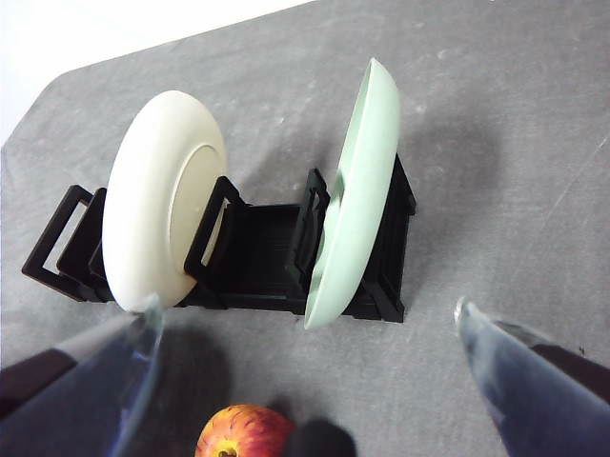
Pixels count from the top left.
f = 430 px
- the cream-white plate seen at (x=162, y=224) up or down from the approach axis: down
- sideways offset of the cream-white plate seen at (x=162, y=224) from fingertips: 111 mm left
